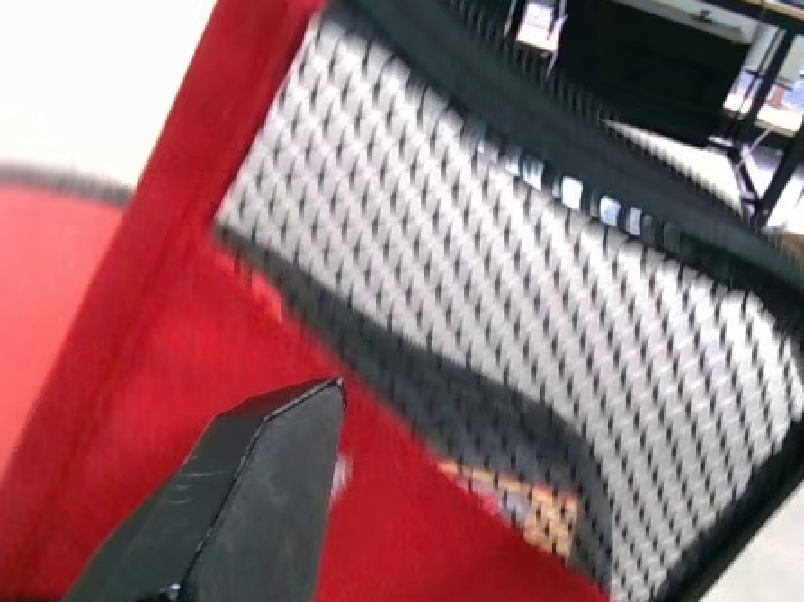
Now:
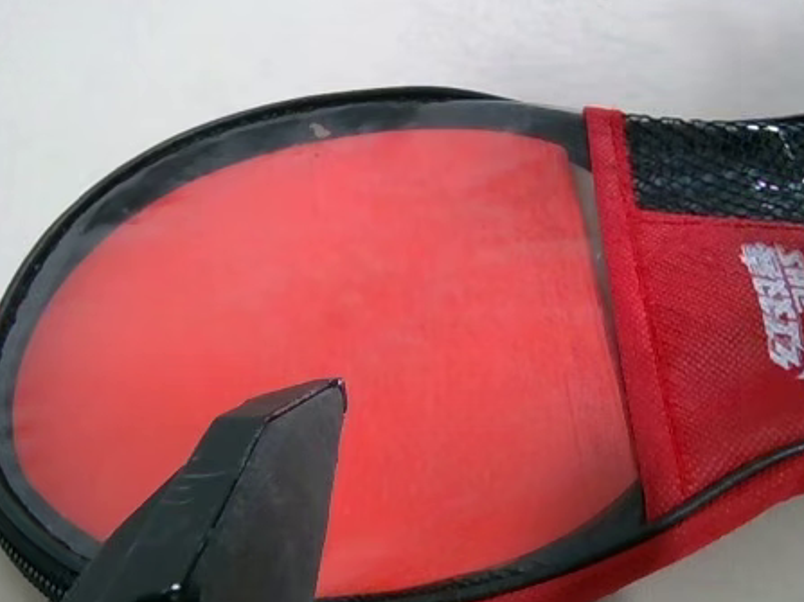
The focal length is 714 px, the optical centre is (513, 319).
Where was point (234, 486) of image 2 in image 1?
on the gripper
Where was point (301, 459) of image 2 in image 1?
on the gripper
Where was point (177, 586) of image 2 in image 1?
on the gripper
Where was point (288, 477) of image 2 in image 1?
on the gripper
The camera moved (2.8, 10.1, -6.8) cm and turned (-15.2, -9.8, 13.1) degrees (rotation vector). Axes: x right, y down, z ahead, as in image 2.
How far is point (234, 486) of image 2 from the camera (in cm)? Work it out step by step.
Same point in image 1: it moves with the camera, so can't triangulate
Estimated depth ≈ 6.7 cm
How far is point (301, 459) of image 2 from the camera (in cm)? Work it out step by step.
Same point in image 1: it moves with the camera, so can't triangulate
Estimated depth ≈ 8.5 cm
